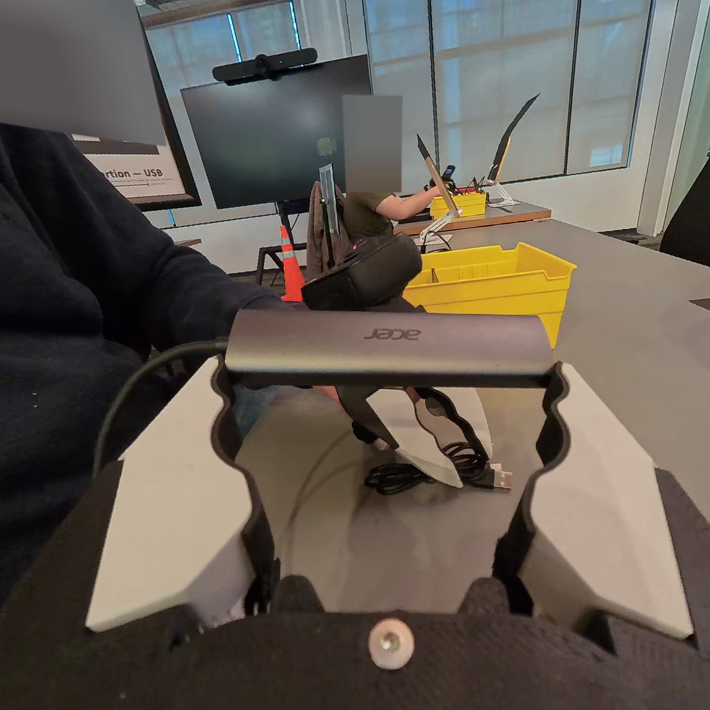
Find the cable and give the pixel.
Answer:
(392,478)

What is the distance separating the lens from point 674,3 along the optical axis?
12.437 feet

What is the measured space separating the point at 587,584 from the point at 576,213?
5640 millimetres

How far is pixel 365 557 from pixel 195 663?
20.0 cm

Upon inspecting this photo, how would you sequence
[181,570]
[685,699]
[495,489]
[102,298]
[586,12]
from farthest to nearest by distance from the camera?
[586,12] → [102,298] → [495,489] → [181,570] → [685,699]

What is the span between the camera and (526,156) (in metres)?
4.564

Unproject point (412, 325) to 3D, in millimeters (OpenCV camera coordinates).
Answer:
(21, -9, 129)

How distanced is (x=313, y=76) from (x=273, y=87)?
36.3 centimetres

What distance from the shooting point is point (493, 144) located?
4.596 metres

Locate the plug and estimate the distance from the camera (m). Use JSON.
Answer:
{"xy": [502, 478], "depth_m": 0.253}

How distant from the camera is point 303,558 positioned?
0.757 ft

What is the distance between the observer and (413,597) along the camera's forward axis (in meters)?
0.193

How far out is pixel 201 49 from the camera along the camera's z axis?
4741mm

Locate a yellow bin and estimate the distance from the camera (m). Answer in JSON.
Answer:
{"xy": [488, 286], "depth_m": 0.416}

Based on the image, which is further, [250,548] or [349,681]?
[250,548]

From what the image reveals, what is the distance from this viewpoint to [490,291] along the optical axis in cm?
41.8

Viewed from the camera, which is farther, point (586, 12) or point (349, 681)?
point (586, 12)

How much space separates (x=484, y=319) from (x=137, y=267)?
1.302 ft

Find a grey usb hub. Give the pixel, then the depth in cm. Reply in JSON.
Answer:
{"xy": [388, 343], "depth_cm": 12.6}

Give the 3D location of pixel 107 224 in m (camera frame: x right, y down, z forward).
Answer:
(-0.233, -0.121, 0.395)

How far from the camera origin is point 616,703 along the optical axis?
0.124 feet
